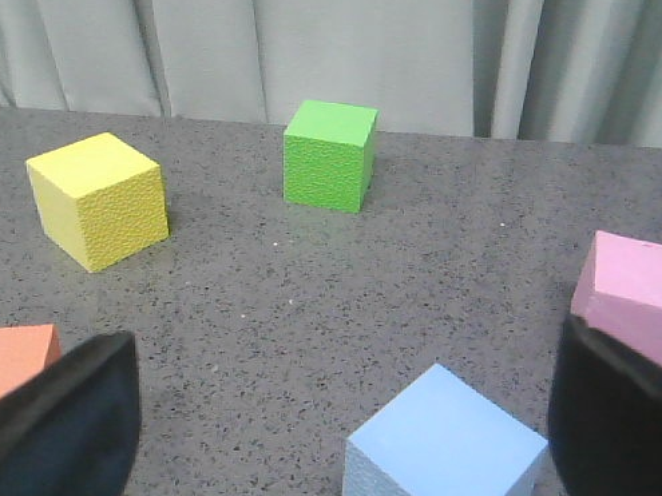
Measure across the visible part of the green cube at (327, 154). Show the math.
True span ≈ 8.2 cm
Edge pixels: (320, 206), (335, 103)
Span in the image = √((335 - 320)² + (206 - 103)²) = 104 px
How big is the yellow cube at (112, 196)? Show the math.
True span ≈ 9.0 cm
Edge pixels: (41, 222), (162, 179)
Span in the image = √((162 - 41)² + (222 - 179)²) = 128 px
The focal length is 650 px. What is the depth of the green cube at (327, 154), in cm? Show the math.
Distance from the camera = focal length · true span / span in the image = 650 · 8.2 / 104 = 51.2 cm
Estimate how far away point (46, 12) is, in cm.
55.7
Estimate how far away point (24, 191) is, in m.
0.505
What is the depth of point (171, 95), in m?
0.598
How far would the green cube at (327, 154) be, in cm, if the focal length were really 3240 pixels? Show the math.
Distance from the camera = focal length · true span / span in the image = 3240 · 8.2 / 104 = 255.5 cm
